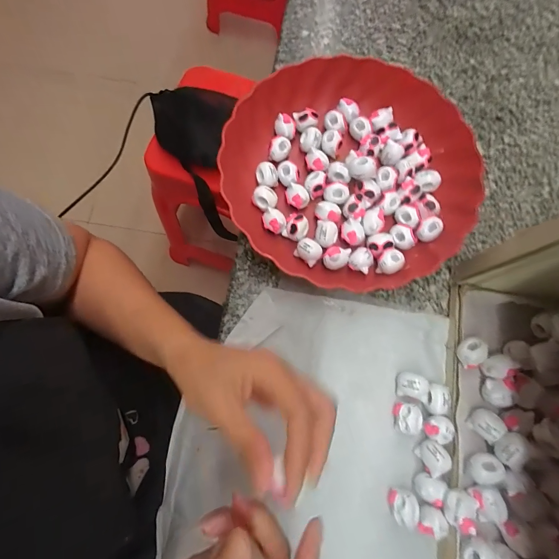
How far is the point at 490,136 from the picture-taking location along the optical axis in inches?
14.87

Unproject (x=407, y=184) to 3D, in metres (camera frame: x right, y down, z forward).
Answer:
(0.129, -0.096, 0.329)

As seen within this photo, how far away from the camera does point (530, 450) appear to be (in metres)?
0.249

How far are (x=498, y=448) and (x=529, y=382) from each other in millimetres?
62

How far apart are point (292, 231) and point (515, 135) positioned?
292 millimetres

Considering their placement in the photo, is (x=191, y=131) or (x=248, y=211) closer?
(x=248, y=211)

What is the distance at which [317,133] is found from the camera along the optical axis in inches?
13.47

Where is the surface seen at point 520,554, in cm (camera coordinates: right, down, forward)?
(17.7, 20.2, 24.1)

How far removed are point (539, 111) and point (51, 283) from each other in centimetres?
54.4

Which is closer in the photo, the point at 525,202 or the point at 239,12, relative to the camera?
the point at 525,202

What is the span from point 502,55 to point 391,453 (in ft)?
1.588

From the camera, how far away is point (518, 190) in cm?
36.0

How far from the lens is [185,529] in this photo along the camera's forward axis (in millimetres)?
264

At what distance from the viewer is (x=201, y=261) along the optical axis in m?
1.016

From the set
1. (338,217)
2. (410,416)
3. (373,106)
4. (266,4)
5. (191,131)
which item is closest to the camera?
(410,416)

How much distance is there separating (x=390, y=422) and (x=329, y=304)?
117 millimetres

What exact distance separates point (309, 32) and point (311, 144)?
18.3 cm

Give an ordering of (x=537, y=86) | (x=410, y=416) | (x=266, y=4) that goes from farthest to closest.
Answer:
(x=266, y=4) > (x=537, y=86) > (x=410, y=416)

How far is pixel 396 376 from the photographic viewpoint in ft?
0.961

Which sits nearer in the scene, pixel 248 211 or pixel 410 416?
pixel 410 416

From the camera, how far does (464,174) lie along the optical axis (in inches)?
12.76

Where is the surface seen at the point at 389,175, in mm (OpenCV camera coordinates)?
(111, -106, 331)

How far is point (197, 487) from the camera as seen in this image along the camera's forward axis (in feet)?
0.888
